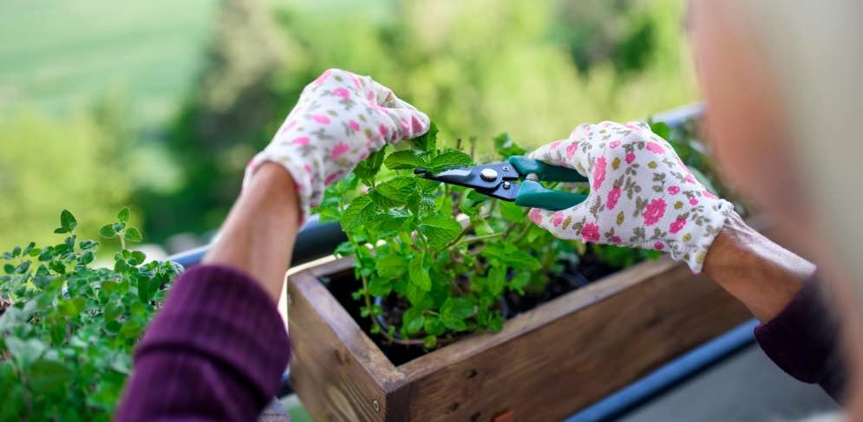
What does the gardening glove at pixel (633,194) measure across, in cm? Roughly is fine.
I'd put it at 10 centimetres.

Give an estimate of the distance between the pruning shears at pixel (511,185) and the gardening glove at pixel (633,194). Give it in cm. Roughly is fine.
I'd say 10 centimetres.

